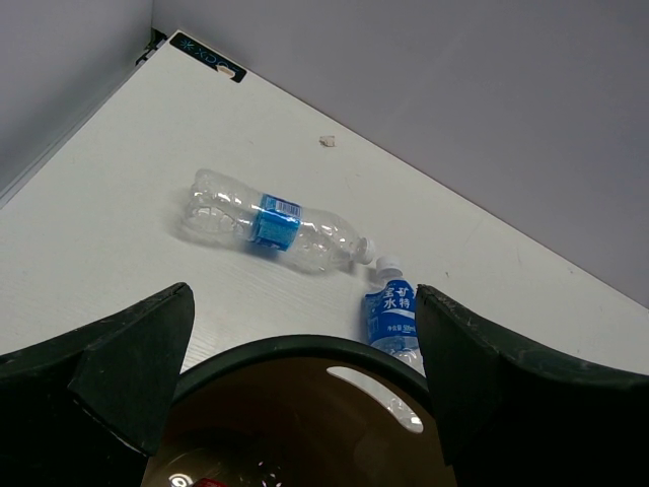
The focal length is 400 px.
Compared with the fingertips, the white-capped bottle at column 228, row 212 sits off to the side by 9.2 cm to the left.
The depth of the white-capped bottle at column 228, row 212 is 43.1 cm.
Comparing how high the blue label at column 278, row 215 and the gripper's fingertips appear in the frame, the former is higher.
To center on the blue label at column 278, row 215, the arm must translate left.
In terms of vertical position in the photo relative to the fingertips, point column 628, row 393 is further down.
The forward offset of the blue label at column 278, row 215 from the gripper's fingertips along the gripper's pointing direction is 21.9 cm.
